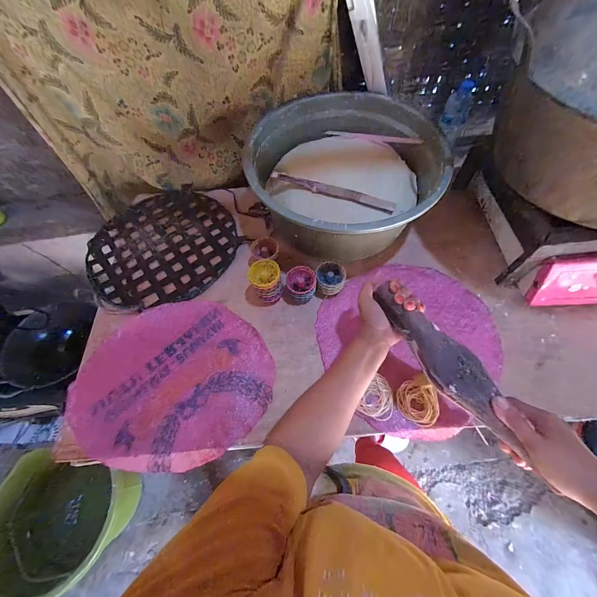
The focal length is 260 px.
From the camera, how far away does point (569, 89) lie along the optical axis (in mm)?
329

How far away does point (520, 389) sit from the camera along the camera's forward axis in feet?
1.529

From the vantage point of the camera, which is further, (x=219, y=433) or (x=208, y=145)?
(x=208, y=145)

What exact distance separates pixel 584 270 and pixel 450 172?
0.301 meters

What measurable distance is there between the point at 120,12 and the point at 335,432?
0.811 m

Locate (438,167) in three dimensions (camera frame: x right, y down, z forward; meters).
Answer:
(0.285, -0.268, 0.534)

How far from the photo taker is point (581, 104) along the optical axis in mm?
322

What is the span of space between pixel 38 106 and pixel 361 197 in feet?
2.473

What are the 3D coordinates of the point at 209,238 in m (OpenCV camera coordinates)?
(-0.224, -0.152, 0.659)

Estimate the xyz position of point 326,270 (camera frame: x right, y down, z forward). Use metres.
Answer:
(0.059, -0.060, 0.551)

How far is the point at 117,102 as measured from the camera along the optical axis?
583 mm

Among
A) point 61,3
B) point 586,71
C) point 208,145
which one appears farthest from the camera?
point 208,145

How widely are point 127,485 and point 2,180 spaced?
1196mm

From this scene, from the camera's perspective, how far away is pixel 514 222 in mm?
502

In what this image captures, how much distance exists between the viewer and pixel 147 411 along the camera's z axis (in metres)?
0.481

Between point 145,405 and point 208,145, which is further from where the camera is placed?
point 208,145

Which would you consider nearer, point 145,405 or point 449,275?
point 145,405

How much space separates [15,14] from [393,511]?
39.12 inches

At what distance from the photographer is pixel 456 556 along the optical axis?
27.7 cm

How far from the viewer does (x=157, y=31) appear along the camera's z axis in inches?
19.88

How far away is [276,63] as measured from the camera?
0.559 meters

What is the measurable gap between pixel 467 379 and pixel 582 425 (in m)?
1.087

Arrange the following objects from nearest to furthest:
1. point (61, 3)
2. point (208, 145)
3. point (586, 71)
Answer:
1. point (586, 71)
2. point (61, 3)
3. point (208, 145)
